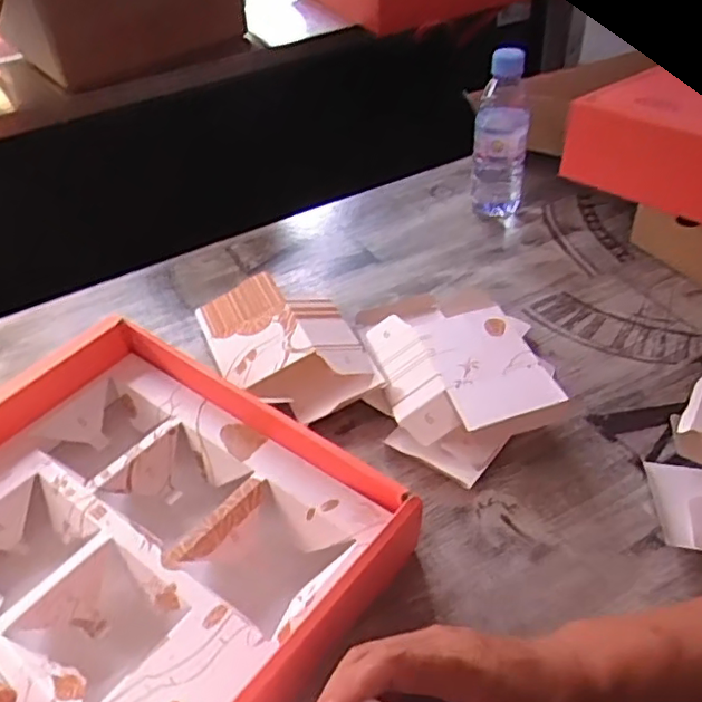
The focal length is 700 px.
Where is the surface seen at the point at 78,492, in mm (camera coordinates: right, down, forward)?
(-203, 106, 522)

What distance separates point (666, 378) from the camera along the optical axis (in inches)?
24.41

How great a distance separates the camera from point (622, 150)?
594 mm

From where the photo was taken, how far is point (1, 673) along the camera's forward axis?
42.5cm

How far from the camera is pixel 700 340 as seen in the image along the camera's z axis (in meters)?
0.649

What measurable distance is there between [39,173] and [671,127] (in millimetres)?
977

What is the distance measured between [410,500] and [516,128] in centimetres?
47.9

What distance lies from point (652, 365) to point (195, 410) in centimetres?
40.7

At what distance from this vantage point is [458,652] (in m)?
0.365

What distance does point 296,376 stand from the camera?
2.020 feet

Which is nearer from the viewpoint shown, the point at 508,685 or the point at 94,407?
the point at 508,685

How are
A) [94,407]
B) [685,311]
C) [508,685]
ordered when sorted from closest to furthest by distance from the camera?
1. [508,685]
2. [94,407]
3. [685,311]

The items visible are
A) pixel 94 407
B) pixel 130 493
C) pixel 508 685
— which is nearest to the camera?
pixel 508 685

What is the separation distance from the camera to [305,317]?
0.668m

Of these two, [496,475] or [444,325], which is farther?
[444,325]

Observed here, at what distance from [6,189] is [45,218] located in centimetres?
9.9

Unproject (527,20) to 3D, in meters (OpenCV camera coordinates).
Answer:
(0.320, -0.600, 1.266)

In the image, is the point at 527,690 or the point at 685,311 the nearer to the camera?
the point at 527,690

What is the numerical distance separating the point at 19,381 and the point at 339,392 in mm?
270

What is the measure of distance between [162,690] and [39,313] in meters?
0.480

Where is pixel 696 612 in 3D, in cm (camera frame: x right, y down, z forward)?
(20.4, 15.4, 41.1)

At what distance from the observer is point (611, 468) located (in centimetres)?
55.5

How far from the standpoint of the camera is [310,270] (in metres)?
0.775
